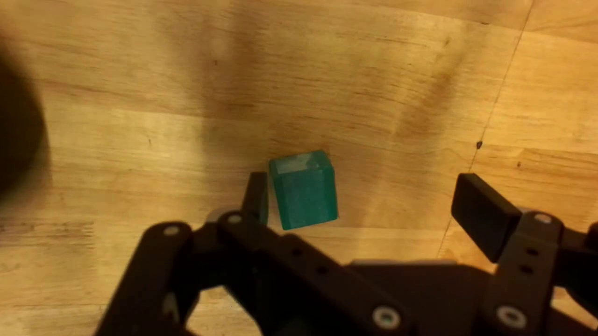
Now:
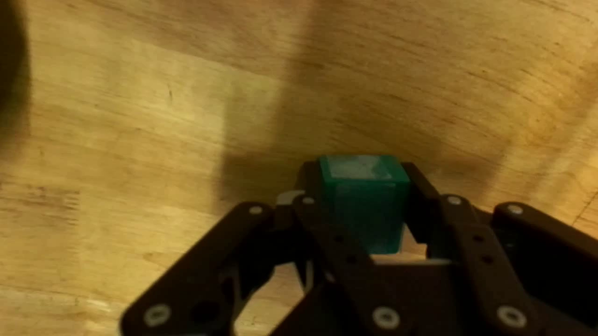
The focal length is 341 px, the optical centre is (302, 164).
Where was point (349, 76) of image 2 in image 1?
[273, 108]
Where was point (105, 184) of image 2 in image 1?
[111, 213]
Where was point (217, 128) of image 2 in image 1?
[187, 159]
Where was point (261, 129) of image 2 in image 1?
[218, 154]
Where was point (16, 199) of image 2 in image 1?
[46, 235]
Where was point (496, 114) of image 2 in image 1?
[383, 117]
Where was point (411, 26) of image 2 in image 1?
[307, 69]
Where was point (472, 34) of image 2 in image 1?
[350, 67]
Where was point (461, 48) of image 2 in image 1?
[345, 78]
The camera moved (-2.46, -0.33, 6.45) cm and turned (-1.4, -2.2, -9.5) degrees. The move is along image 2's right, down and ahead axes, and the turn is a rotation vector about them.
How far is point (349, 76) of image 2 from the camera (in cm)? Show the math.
Match in image 1: (273, 108)
Lens distortion: small
With the camera's turn undone = (273, 108) rotated by (1.4, 2.2, 9.5) degrees = (296, 97)
Parallax in x = 296 − 349 = -53 px
Pixels from centre = 296 − 302 = -6 px
Depth = (focal length × move right − pixels from centre × move ahead) / parallax = (341 × (-2.46) − (-6) × 6.45) / (-53) = (-838.86 − (-38.7)) / (-53) = -800.16 / (-53) = 15.1 cm
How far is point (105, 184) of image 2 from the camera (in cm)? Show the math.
Match in image 1: (111, 213)
Lens distortion: small
With the camera's turn undone = (111, 213) rotated by (1.4, 2.2, 9.5) degrees = (124, 173)
Parallax in x = 124 − 105 = 19 px
Pixels from centre = 124 − 302 = -178 px
Depth = (focal length × move right − pixels from centre × move ahead) / parallax = (341 × (-2.46) − (-178) × 6.45) / 19 = (-838.86 − (-1148.1)) / 19 = 309.24 / 19 = 16.3 cm
